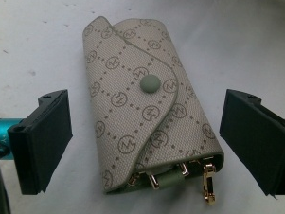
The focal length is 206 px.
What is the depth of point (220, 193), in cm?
11.1
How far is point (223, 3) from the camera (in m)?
0.200
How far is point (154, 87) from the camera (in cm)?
10.4
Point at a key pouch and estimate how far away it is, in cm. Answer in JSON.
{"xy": [147, 108], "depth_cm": 10.0}
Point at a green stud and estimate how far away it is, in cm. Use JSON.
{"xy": [149, 83], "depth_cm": 10.4}
